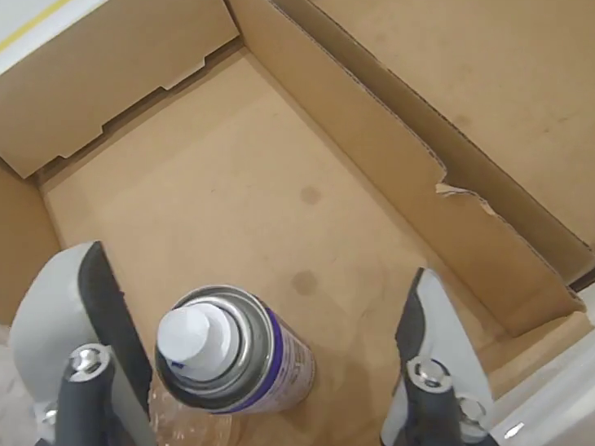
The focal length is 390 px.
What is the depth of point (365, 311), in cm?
21.4
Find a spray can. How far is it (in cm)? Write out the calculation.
Location: (236, 358)
Edges: (186, 404), (276, 314)
Size in pixels = √((276 − 186)² + (404 − 314)²) = 127 px
Actual size ≈ 4.1 cm
Distance from the camera = focal length × actual size / size in pixels = 390 × 4.1 / 127 = 12.6 cm
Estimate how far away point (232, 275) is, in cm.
24.4
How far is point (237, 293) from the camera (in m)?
0.131
